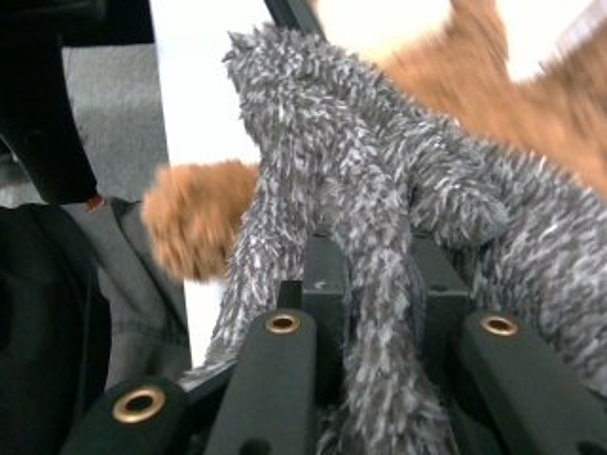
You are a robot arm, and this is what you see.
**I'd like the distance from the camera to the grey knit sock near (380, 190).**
9.4 centimetres

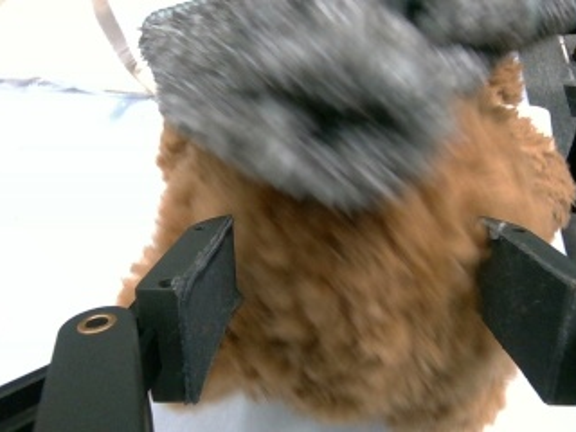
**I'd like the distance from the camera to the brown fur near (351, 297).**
9.2 centimetres

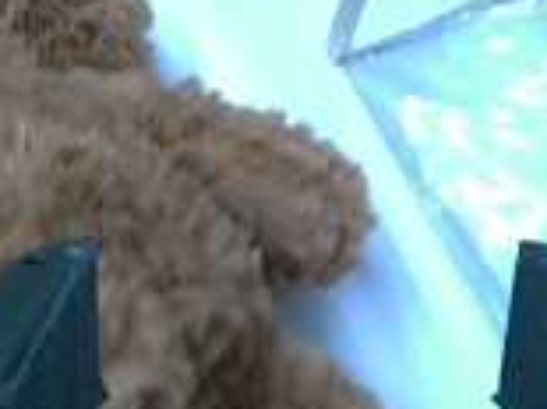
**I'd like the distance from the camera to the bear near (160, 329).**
14.9 centimetres

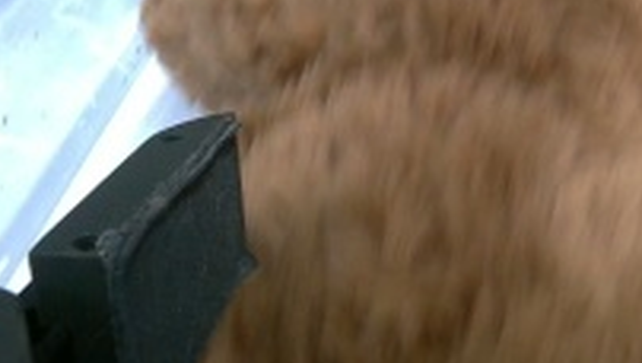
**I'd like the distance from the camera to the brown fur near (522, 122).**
11.5 centimetres

